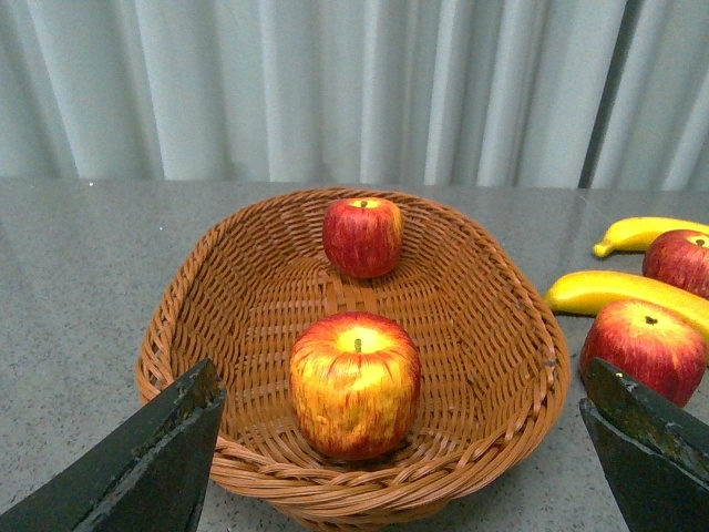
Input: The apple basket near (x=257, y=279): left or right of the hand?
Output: Left, as far as I can tell.
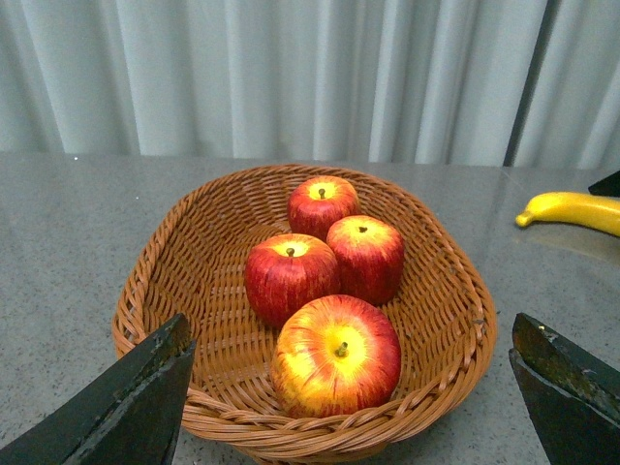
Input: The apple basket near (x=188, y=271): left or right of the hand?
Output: Left, as far as I can tell.
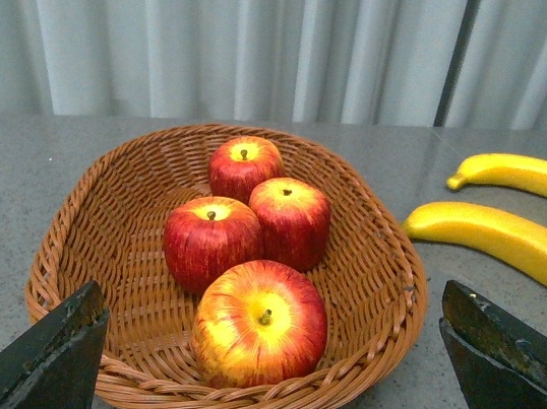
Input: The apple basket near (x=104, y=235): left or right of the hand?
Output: Left, as far as I can tell.
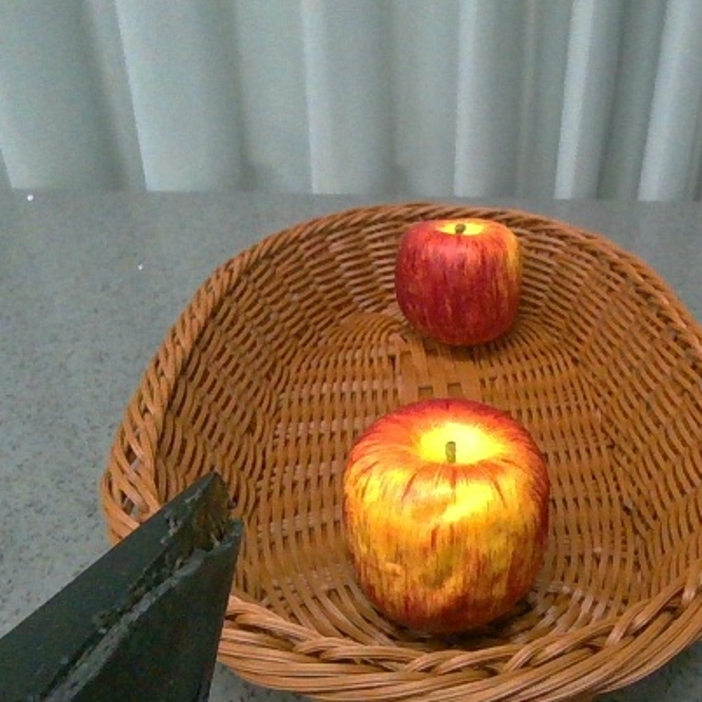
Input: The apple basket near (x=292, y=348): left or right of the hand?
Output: Left, as far as I can tell.
